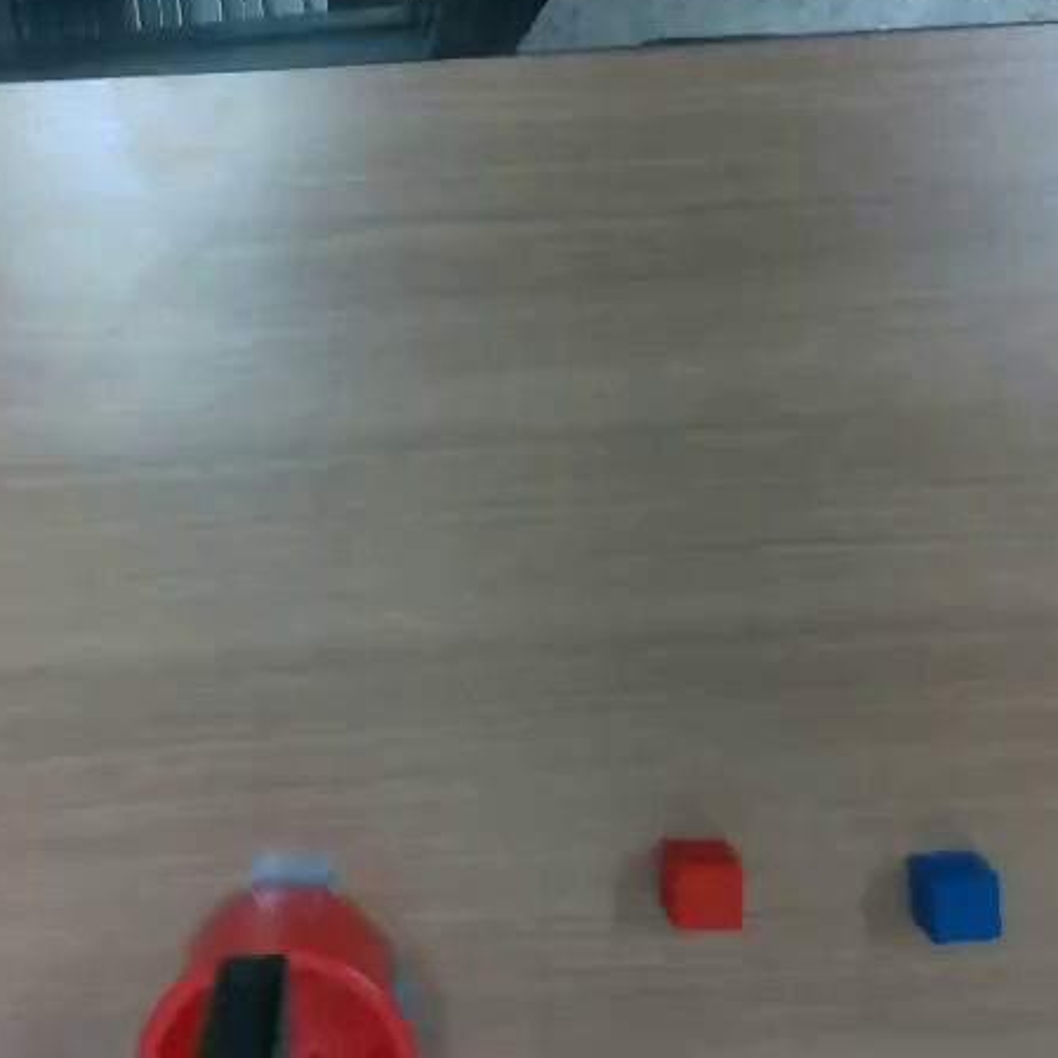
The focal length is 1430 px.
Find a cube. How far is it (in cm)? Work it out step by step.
Location: (955, 887)
Edge pixels: (951, 850), (958, 942)
Size in the image = √((958 − 951)² + (942 − 850)²) = 92 px
Real size ≈ 3.4 cm
Distance = focal length × real size ÷ size in the image = 1430 × 3.4 ÷ 92 = 52.8 cm
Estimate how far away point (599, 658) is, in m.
0.545
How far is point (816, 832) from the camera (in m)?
0.558
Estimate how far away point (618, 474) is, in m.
0.536
